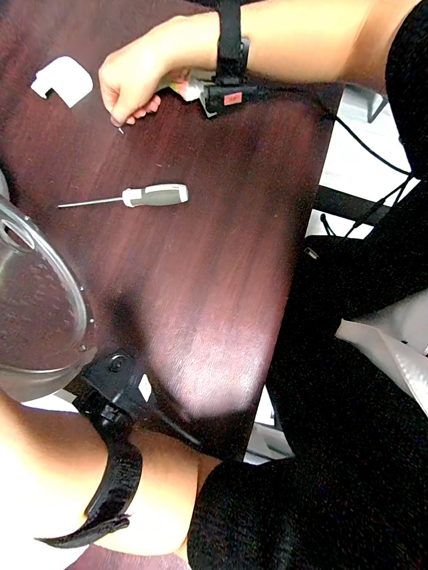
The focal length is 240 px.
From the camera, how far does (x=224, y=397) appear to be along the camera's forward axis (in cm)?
30.6

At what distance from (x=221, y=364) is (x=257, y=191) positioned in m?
0.275

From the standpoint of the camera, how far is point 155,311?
32.4cm

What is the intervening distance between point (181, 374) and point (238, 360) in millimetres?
76

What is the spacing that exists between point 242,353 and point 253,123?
355 millimetres

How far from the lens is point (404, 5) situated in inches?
9.37

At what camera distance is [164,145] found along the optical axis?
38.2 cm

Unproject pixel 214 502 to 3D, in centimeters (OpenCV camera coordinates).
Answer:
(0.0, 19.2, 21.2)

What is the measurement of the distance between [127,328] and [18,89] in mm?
652

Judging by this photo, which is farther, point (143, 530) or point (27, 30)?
point (27, 30)

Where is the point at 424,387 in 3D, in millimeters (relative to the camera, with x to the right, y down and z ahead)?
(123, 60, 140)

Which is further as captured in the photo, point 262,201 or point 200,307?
point 262,201

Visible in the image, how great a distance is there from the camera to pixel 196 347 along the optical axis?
31.7cm

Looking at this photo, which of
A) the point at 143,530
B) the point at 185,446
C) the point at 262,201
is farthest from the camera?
the point at 262,201

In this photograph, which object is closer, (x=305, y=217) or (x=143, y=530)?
(x=143, y=530)

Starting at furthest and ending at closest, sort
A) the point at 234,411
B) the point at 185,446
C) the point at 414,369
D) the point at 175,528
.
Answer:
the point at 234,411, the point at 185,446, the point at 175,528, the point at 414,369

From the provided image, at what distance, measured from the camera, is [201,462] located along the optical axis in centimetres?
24.5

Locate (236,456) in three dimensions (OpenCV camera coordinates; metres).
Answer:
(0.025, 0.190, 0.264)

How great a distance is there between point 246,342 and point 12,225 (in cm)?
28.6

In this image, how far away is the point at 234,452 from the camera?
0.268 meters

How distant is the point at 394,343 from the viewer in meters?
0.167

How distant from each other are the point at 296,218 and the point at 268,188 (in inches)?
2.70

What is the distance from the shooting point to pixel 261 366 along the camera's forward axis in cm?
31.4
